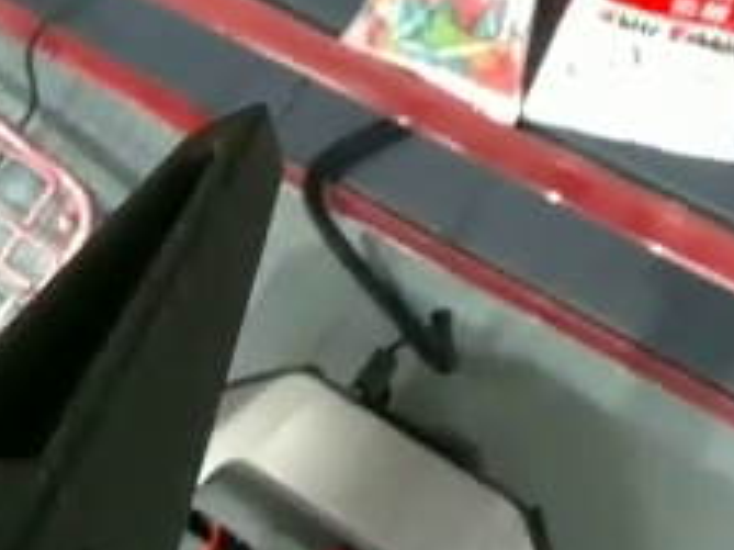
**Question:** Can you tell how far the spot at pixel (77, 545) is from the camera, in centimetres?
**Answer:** ~8.8 cm.

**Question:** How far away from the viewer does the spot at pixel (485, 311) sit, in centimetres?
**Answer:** ~117.5 cm.

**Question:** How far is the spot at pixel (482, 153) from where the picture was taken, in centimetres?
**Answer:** ~70.4 cm.

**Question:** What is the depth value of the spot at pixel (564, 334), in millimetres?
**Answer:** ~1144 mm.

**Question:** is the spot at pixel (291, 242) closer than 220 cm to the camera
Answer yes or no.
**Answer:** Yes.

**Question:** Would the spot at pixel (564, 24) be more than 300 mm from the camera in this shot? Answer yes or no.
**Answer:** Yes.

